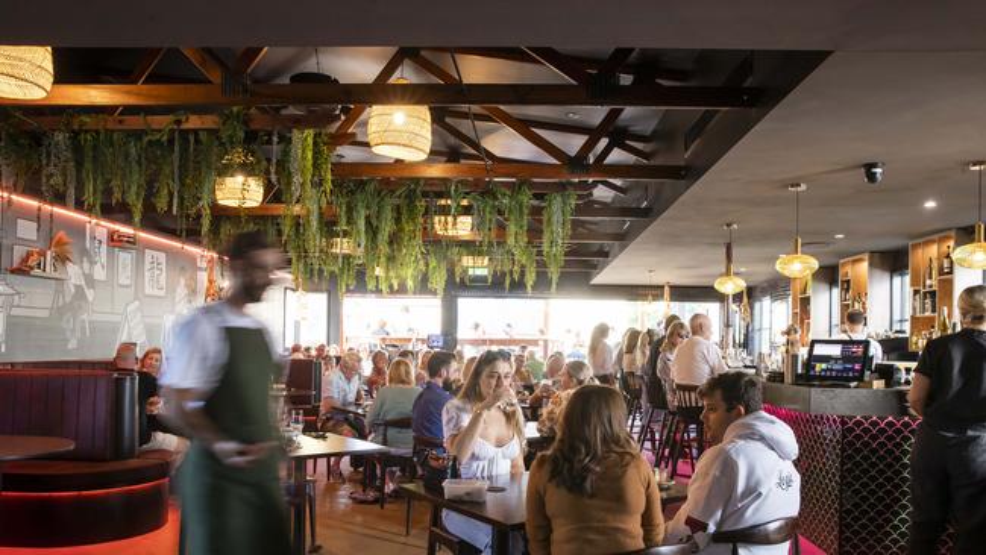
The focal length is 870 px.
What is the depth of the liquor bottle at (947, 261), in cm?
1095.3
